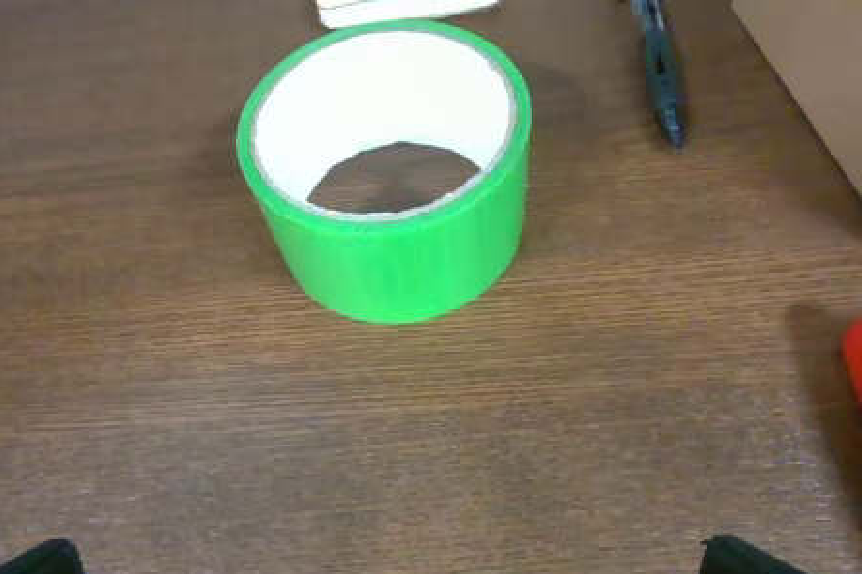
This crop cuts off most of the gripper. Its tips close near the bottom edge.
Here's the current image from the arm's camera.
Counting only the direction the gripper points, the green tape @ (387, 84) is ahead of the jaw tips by 7 inches.
